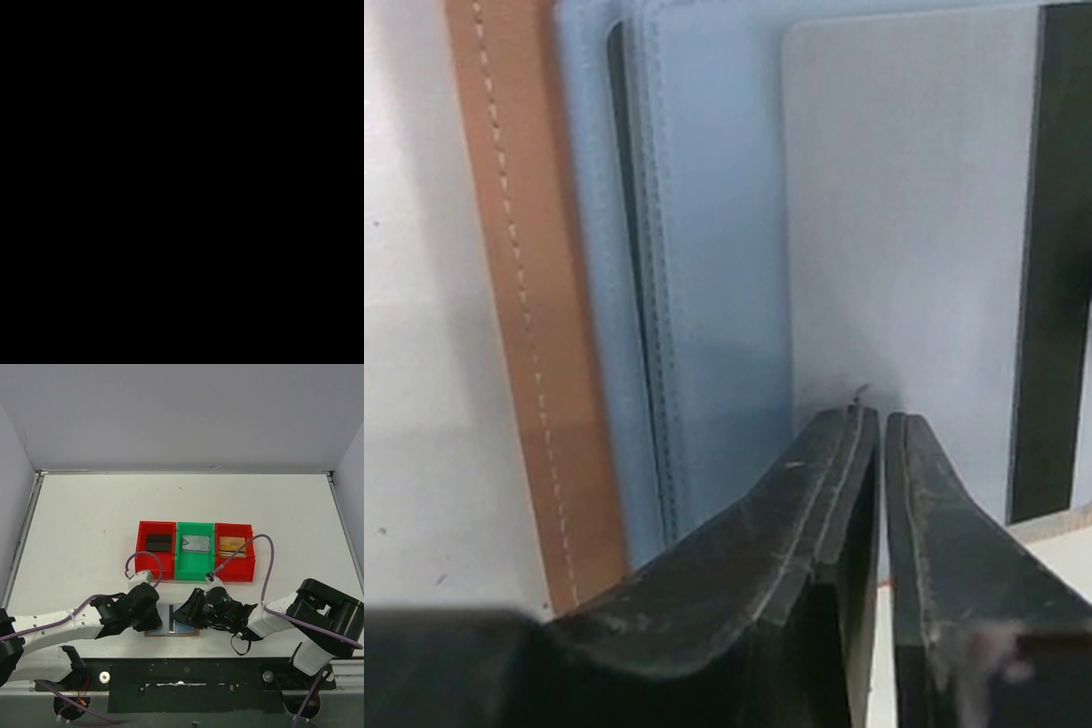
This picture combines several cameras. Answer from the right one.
| sensor-to-pixel (729,198) distance | 0.135 metres |
| viewer distance to the card holder at (507,256) | 0.139 metres |
| the striped card at (912,206) distance from lens | 0.140 metres |
| closer to camera (pixel (936,507) vs pixel (565,404)) | Pixel (936,507) |
| depth at pixel (982,394) | 0.157 metres |
| d(the card holder at (507,256), pixel (524,485)) | 0.034 metres |
